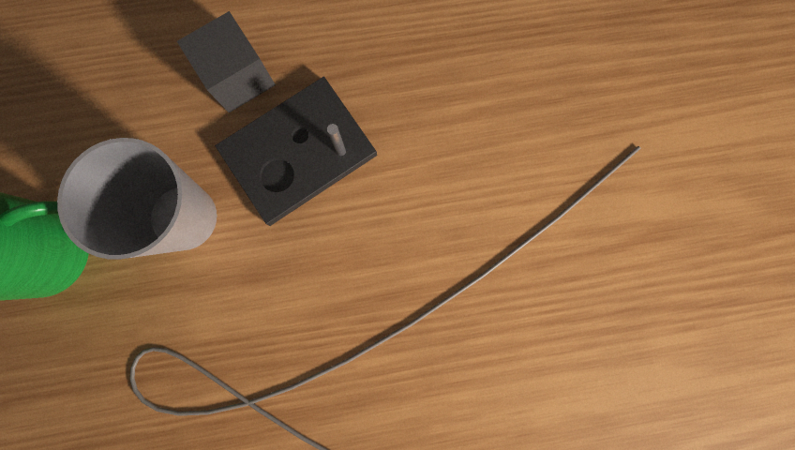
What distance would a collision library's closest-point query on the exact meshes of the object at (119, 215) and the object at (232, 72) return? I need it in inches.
3
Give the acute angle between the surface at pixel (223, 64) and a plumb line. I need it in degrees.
90
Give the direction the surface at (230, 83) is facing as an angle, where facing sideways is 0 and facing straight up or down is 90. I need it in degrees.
0
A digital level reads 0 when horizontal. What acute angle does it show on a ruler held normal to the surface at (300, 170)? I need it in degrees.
90
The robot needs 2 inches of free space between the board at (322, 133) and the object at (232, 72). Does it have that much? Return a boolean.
false
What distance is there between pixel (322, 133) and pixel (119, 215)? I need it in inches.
7
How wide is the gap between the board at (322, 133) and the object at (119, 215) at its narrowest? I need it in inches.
1
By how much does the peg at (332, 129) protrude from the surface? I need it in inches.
2
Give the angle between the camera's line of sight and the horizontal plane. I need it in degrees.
83
